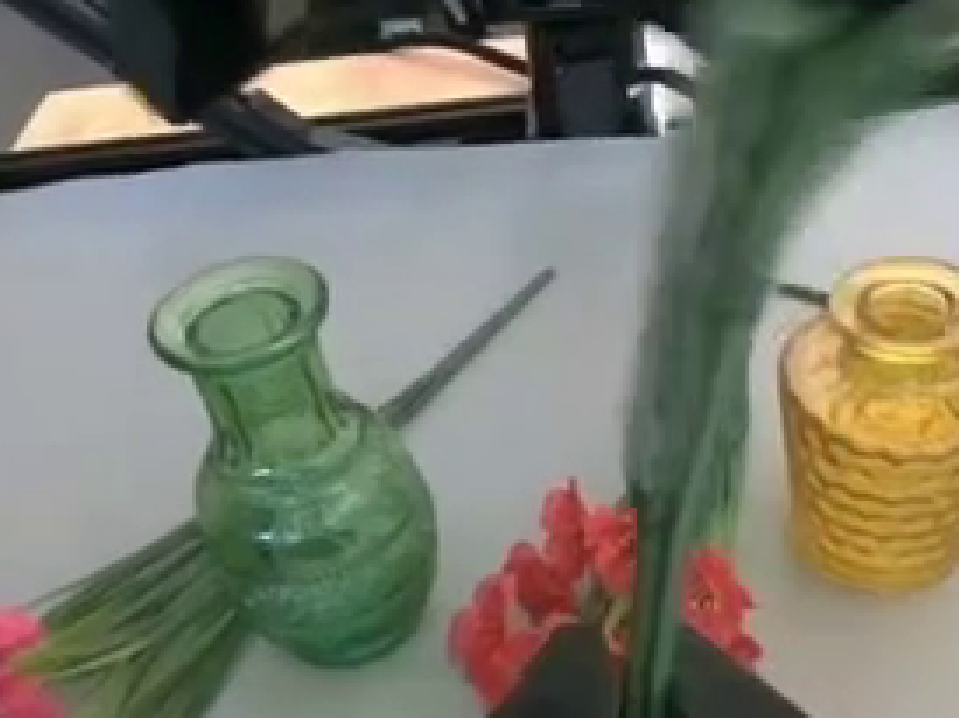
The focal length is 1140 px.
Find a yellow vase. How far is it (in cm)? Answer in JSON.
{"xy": [894, 411], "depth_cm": 33.1}
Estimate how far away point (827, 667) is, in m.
0.362
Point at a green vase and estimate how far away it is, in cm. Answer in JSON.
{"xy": [295, 467], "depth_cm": 33.4}
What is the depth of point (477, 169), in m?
0.595
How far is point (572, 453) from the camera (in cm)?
44.5
